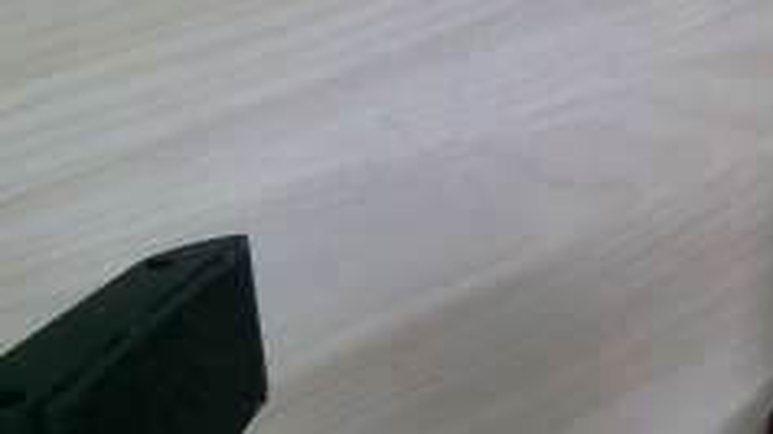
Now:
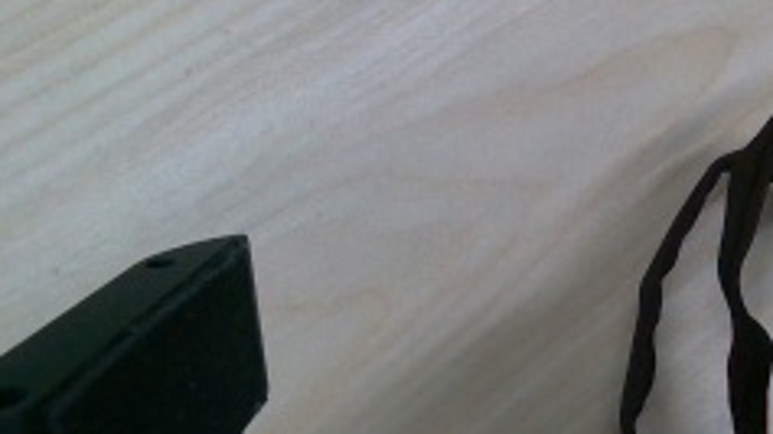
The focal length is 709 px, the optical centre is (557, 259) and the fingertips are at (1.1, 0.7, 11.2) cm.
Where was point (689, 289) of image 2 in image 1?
out of view
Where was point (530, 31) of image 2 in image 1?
[772, 10]
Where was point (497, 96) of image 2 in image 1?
[740, 54]
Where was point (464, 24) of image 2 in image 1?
out of view
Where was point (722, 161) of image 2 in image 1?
out of view
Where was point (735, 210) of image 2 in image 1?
out of view
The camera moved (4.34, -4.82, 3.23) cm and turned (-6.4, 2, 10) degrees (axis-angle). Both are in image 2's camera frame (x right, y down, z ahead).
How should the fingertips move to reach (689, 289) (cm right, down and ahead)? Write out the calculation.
Match in image 1: out of view, so can't triangulate
Depth by eye: about 15.1 cm
Right of the camera = (x - centre x) * depth / focal length = (689 - 557) * 15.1 / 709 = 2.8 cm
Down from the camera = (y - centre y) * depth / focal length = (289 - 259) * 15.1 / 709 = 0.6 cm
Offset = (right, down, depth) - fingertips = (2.8, 0.6, 15.1) - (1.1, 0.7, 11.2) = (1.7, -0.1, 3.9) cm
Is that point where the fingertips would close? no
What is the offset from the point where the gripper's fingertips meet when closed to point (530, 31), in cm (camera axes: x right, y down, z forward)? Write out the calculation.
Match in image 1: (772, 10)
Lens distortion: small
With the camera's turn undone = (772, 10) rotated by (6.4, -2, -10) degrees = (700, -113)
Shift in x = 700 - 530 = 170 px
Pixels from centre = 700 - 557 = 143 px
Depth = (focal length * move right - pixels from centre * move ahead) / shift = (709 * 4.34 - 143 * 3.23) / 170 = (3077.06 - 461.89) / 170 = 2615.17 / 170 = 15.4 cm
Right of the camera = (x - centre x) * depth / focal length = (530 - 557) * 15.4 / 709 = -0.6 cm
Down from the camera = (y - centre y) * depth / focal length = (31 - 259) * 15.4 / 709 = -5.0 cm
Offset = (right, down, depth) - fingertips = (-0.6, -5.0, 15.4) - (1.1, 0.7, 11.2) = (-1.7, -5.7, 4.2) cm
Is that point where the fingertips would close? no
